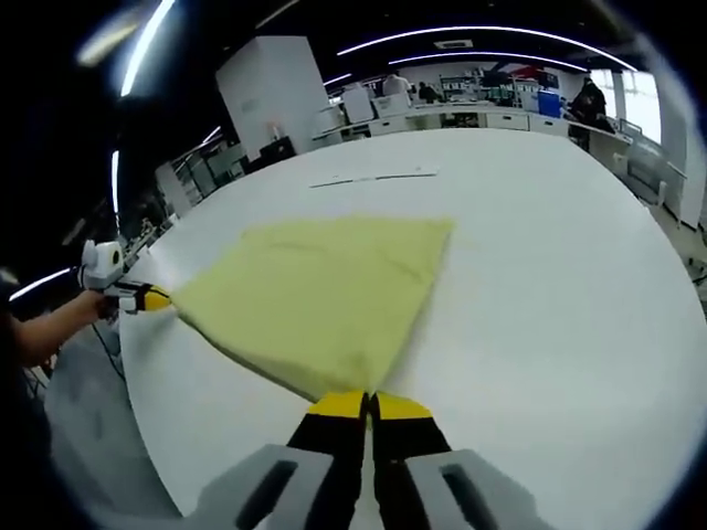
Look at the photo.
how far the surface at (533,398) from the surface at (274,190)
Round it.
74 cm
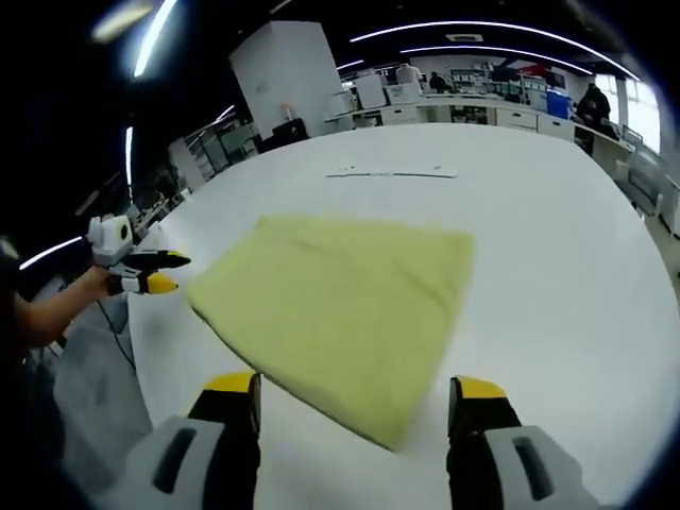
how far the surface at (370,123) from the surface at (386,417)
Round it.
360 cm
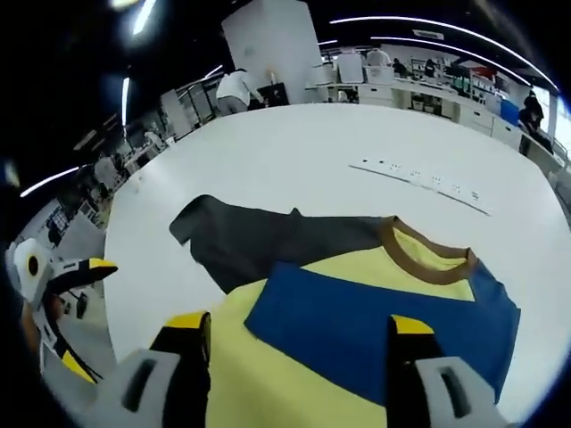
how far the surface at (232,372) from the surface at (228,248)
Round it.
16 cm
